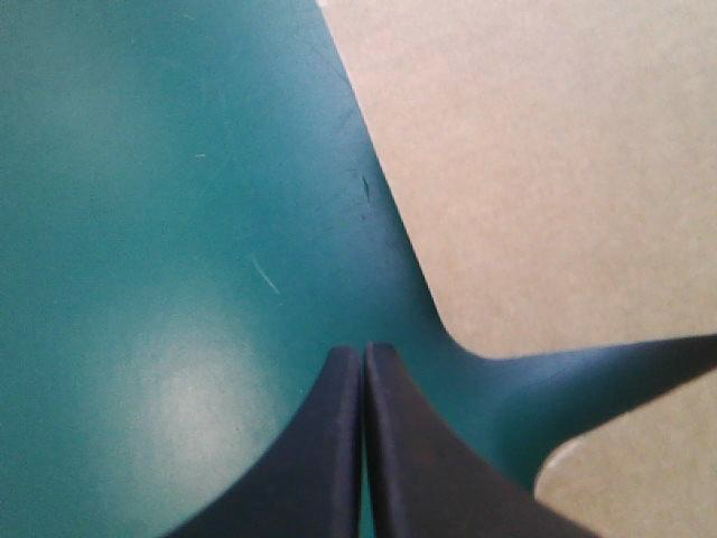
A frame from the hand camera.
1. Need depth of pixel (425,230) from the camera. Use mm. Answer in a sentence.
Along the camera's viewing axis, pixel (425,230) is 215 mm out.
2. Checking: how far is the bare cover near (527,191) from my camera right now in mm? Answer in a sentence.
In this image, the depth of the bare cover near (527,191) is roughly 215 mm.
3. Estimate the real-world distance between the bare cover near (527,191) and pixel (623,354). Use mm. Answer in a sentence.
In the real scene, the bare cover near (527,191) and pixel (623,354) are separated by 70 mm, point to point.
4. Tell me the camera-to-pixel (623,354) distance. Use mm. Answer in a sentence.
In this image, the depth of pixel (623,354) is roughly 207 mm.
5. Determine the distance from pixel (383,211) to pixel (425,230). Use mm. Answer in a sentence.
The straight-line distance between pixel (383,211) and pixel (425,230) is 18 mm.
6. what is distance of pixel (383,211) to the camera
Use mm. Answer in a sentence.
Pixel (383,211) has a depth from the camera of 221 mm.
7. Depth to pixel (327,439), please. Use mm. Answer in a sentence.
The depth of pixel (327,439) is 80 mm.
